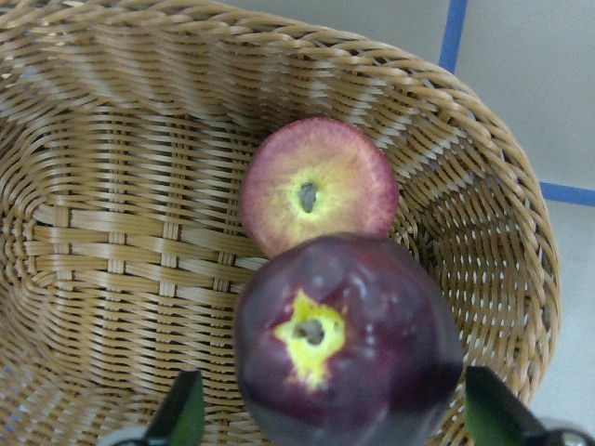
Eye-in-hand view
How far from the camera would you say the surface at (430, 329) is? That's 15.3 centimetres.
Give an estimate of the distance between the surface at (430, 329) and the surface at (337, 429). 4.7 centimetres
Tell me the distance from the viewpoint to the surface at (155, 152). Roughly 24.7 centimetres.
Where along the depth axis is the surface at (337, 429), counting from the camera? The camera is 14.3 centimetres from the surface at (337, 429).
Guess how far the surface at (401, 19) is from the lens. It's 25.2 centimetres away.
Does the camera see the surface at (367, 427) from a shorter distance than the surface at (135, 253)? yes
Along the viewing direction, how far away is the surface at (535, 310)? 20.2 centimetres.
